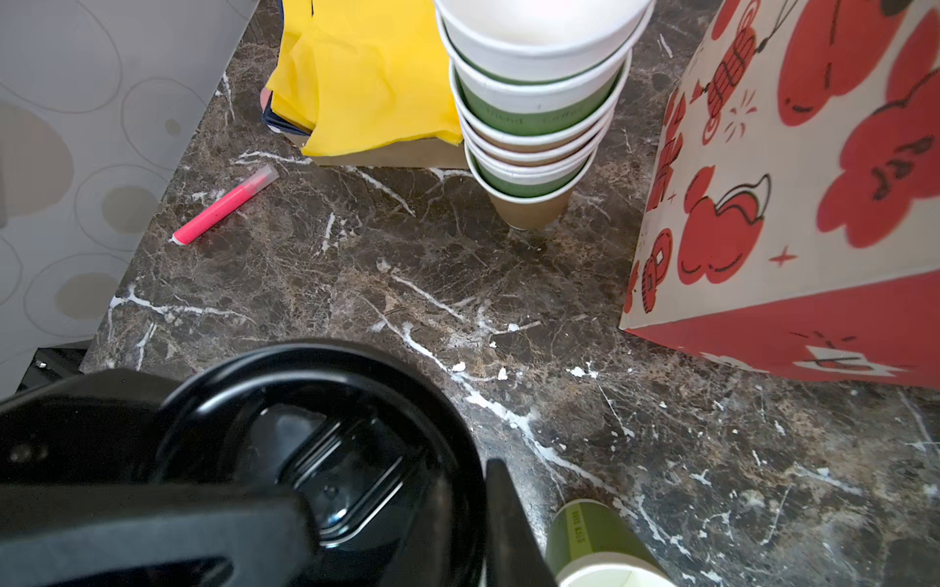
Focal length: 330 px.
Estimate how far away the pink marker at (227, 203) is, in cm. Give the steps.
True size ≈ 13.2 cm
Edge pixels: (175, 242), (275, 169)
Size in pixels = √((275 - 175)² + (242 - 169)²) = 124 px
Distance from the camera = focal length × true size / size in pixels = 330 × 13.2 / 124 = 35.1 cm
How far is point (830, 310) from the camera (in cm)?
10.2
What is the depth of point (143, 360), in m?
0.36
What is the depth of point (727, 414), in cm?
25.2
